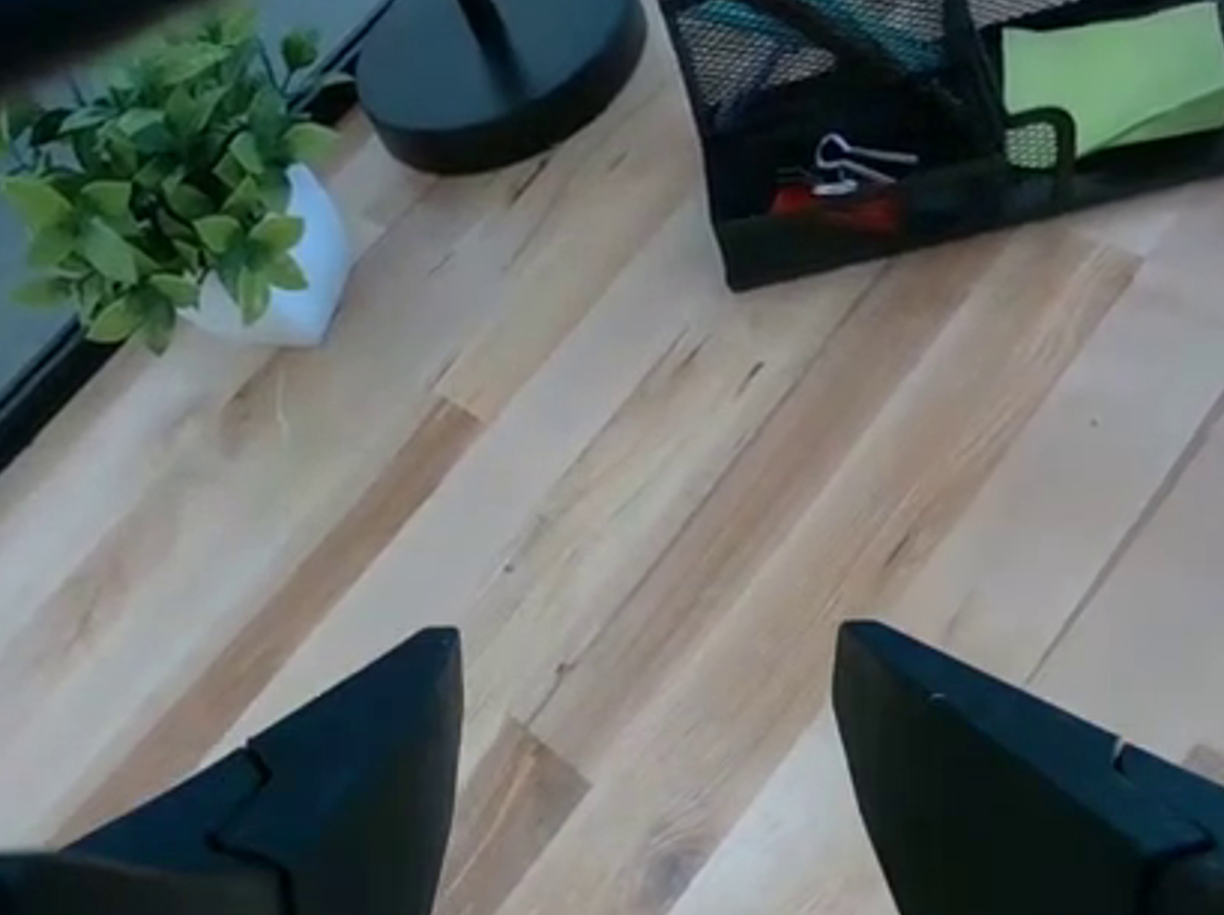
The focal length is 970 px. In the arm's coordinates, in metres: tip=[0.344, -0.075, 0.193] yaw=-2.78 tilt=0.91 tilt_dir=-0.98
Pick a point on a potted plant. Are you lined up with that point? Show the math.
Potted plant: at (163, 192)
Where the gripper would land if lowered vertically: (812, 912)
Gap right in the picture ≈ -0.198 m
Gap up in the picture ≈ 0.246 m
Picture right, in the arm's axes = (cos(yaw), sin(yaw)) = (cos(-2.78), sin(-2.78)) = (-0.935, -0.354)
Picture up, in the arm's axes = (-sin(yaw), cos(yaw)) = (0.354, -0.935)
Move = gap right * picture right + gap up * picture up = -0.198 * (-0.935, -0.354) + 0.246 * (0.354, -0.935) = (0.272, -0.160) m
Goal = tip + move = (0.344, -0.075) + (0.272, -0.160) = (0.616, -0.235) m
Length of the move = sqrt(0.272^2 + (-0.160)^2) = 0.316 m
Lined up (within 0.02 m)? 0.316 >= 0.02, so no
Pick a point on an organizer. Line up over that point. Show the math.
Organizer: at (929, 4)
Where the gripper would land if lowered vertically: (812, 912)
Gap right in the picture ≈ 0.089 m
Gap up in the picture ≈ 0.313 m
Picture right, in the arm's axes = (cos(yaw), sin(yaw)) = (cos(-2.78), sin(-2.78)) = (-0.935, -0.354)
Picture up, in the arm's axes = (-sin(yaw), cos(yaw)) = (0.354, -0.935)
Move = gap right * picture right + gap up * picture up = 0.089 * (-0.935, -0.354) + 0.313 * (0.354, -0.935) = (0.028, -0.324) m
Goal = tip + move = (0.344, -0.075) + (0.028, -0.324) = (0.372, -0.399) m
Length of the move = sqrt(0.028^2 + (-0.324)^2) = 0.325 m
Lined up before moving (within 0.02 m)? 0.325 >= 0.02, so no
